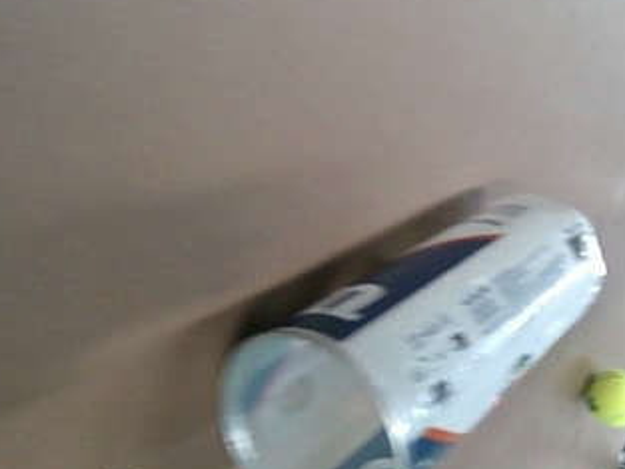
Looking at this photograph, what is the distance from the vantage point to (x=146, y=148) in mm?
211

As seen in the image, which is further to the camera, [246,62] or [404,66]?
[404,66]

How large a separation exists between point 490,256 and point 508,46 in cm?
11.8

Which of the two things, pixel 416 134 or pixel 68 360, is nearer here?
pixel 68 360

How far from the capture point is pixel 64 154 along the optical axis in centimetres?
19.1

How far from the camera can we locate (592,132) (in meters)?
0.54

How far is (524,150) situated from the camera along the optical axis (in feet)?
1.45

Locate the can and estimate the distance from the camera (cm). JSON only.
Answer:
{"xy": [416, 356], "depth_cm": 25.9}

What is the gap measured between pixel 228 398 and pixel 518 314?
0.12 m

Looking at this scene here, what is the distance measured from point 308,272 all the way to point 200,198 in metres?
0.07

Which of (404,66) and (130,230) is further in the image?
(404,66)

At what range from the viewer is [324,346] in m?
0.25

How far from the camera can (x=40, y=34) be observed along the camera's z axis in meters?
0.17

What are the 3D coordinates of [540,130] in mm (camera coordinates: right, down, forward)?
(136, -62, 449)

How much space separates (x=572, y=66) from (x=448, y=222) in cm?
14.7

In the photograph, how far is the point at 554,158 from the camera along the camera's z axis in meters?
0.49

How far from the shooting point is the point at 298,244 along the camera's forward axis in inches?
11.27

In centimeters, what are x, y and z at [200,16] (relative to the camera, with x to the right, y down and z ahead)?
(-2.9, -5.7, 20.9)
